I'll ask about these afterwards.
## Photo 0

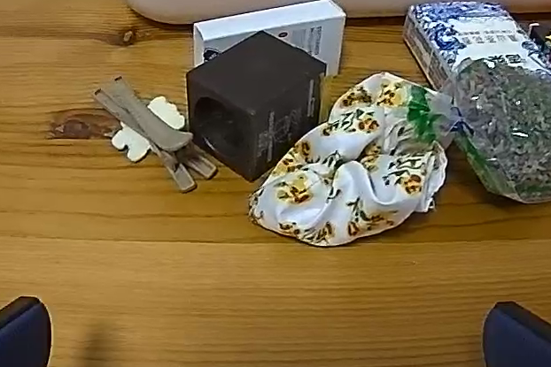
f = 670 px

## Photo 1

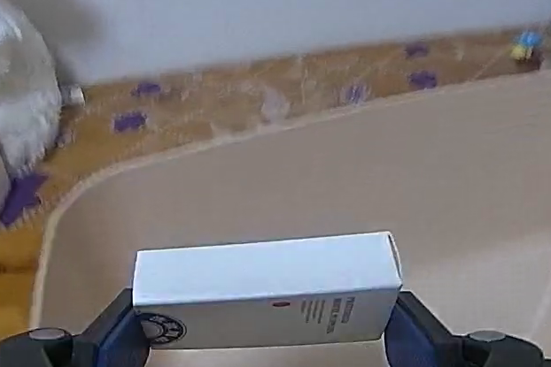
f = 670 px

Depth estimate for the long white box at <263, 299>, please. 13.3 centimeters.
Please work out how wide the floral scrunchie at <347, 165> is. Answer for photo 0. 5.9 centimeters.
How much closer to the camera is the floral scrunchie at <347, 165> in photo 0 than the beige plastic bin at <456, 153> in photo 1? 11.9 centimeters.
